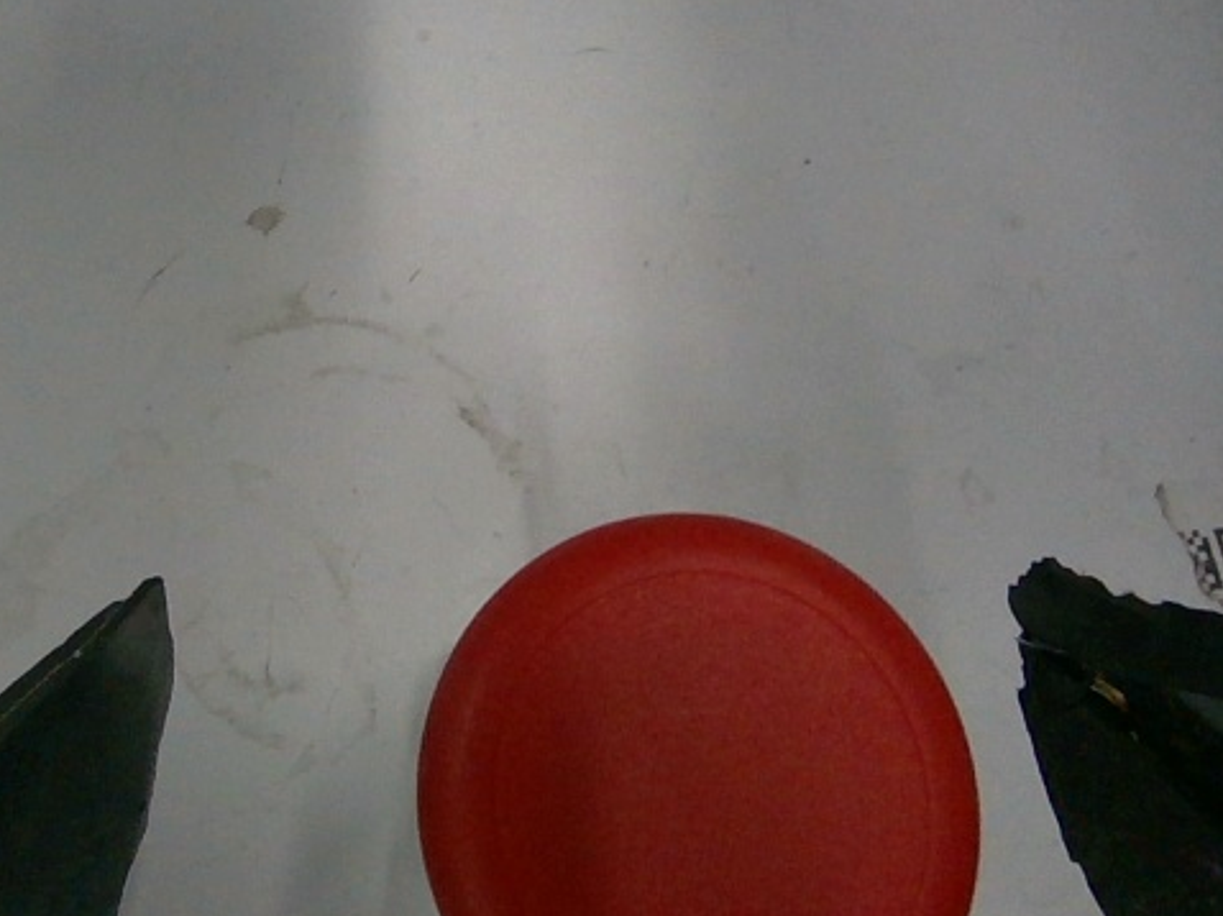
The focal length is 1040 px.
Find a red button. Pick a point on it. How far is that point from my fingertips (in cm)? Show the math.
Where the fingertips would meet: pixel (583, 643), depth ≈ 10.0 cm
Red button: pixel (697, 773), depth ≈ 7.3 cm
Forward = object depth − fingertip depth = 7.3 − 10.0 = -2.7 cm
Right of the fingertips ≈ 0.6 cm
Down from the fingertips ≈ 0.3 cm
Straight-line distance = √(forward² + right² + down²) = √((-2.7)² + 0.6² + 0.3²) = 2.8 cm
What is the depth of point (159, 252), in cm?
15.9
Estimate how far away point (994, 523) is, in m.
0.148
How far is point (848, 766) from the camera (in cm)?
7.5
